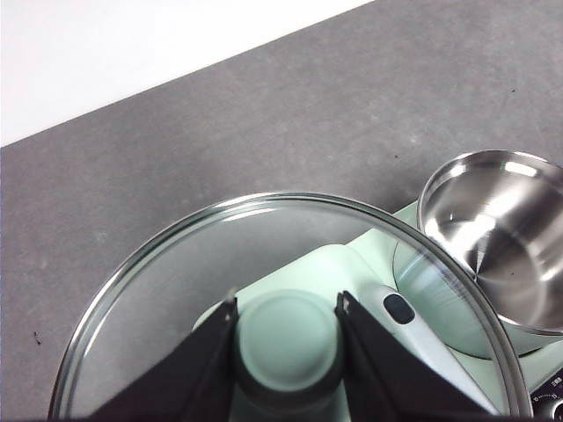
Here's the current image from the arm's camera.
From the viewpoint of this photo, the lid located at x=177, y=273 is 375 mm away.
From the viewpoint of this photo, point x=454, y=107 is 566 mm away.
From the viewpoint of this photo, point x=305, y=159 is 516 mm away.
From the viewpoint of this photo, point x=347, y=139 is 534 mm away.
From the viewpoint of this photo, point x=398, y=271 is 343 mm away.
